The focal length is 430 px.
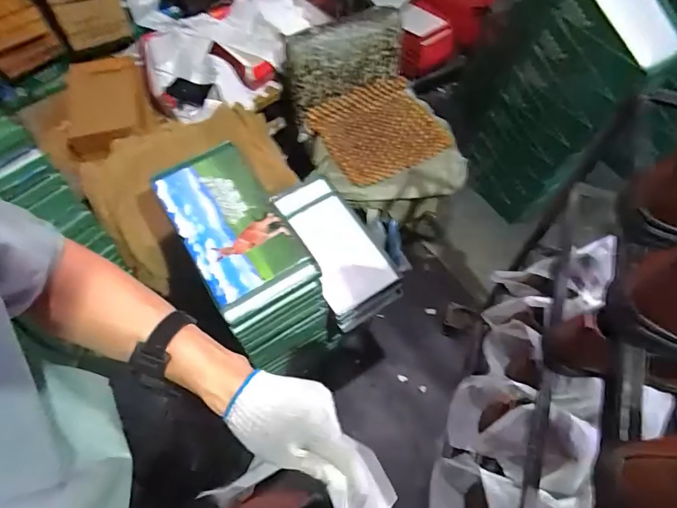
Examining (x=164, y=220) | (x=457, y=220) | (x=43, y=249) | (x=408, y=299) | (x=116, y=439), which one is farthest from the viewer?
(x=457, y=220)

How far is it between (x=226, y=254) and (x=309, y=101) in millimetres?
882

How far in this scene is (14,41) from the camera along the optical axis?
1313 millimetres

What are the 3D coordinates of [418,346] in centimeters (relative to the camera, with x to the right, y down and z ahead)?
(30.1, 34.8, 160.7)

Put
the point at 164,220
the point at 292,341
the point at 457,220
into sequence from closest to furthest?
the point at 292,341 → the point at 164,220 → the point at 457,220

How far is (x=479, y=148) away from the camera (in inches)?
69.28

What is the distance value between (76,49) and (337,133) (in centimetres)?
89.4

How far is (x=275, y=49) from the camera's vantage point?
57.49 inches

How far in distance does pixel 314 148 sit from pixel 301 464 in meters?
1.29

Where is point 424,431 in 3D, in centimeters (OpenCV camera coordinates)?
(29.5, 61.3, 146.6)

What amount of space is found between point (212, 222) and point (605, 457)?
75.2cm

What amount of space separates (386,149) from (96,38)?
1.02 metres

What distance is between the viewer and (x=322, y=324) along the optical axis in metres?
1.08

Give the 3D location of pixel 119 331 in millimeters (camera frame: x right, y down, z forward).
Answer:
(-213, 75, 414)

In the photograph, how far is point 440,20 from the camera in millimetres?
1997

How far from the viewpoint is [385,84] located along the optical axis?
5.239ft

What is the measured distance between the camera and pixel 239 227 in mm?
891

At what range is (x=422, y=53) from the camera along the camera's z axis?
2048mm

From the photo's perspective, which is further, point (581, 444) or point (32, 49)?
point (32, 49)

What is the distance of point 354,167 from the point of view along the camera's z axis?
1.48 meters

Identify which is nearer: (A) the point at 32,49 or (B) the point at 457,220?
(A) the point at 32,49

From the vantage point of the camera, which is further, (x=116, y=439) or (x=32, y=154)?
(x=32, y=154)

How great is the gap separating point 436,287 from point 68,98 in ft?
4.87
